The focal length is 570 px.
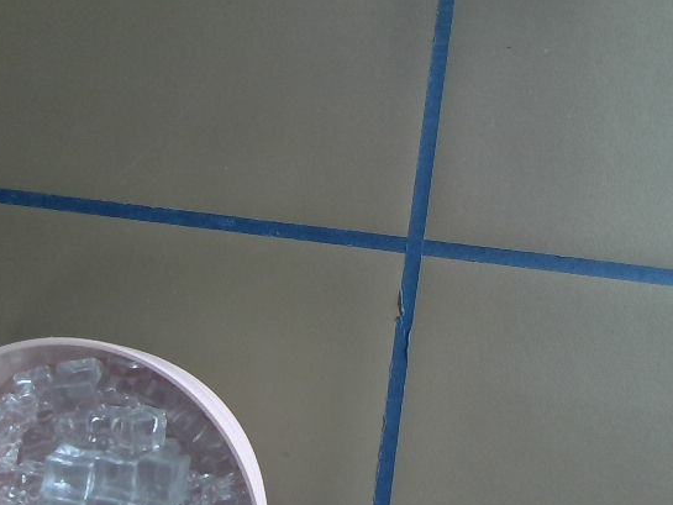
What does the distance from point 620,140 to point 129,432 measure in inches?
13.26

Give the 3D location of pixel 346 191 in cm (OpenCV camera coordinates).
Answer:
(0.6, -3.9, 36.5)

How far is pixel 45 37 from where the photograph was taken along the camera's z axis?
394 mm

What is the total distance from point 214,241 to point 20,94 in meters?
0.17

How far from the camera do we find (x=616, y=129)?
13.73 inches

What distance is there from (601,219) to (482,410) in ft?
0.46

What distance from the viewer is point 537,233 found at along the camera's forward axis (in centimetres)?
35.1

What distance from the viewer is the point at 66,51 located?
1.284 feet

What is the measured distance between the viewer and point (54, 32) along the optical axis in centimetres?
39.3

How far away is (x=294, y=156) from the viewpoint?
370 millimetres

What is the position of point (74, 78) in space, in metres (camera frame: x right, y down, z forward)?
(-0.175, -0.117, 0.390)

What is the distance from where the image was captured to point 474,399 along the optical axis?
0.35 metres

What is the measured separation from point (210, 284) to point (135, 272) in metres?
0.05

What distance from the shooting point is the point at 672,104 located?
0.35m

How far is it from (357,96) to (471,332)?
0.17 meters

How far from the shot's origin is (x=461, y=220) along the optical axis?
0.36m

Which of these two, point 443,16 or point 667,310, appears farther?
point 443,16

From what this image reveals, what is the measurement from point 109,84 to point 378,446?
29.5 cm

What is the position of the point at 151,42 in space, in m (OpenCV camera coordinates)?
(-0.123, -0.140, 0.385)

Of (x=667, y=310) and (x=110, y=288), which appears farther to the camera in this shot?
(x=110, y=288)

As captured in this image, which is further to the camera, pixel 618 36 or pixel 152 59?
pixel 152 59
